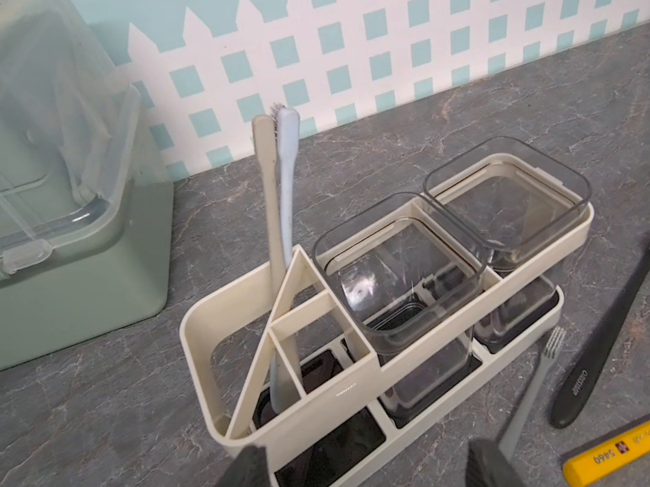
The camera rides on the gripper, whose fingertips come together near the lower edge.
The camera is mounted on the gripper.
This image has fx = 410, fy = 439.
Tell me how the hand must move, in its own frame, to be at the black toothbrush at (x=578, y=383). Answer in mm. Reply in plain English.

The gripper should go 136 millimetres right, 106 millimetres down and 129 millimetres forward.

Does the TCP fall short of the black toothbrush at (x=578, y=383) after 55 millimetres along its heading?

yes

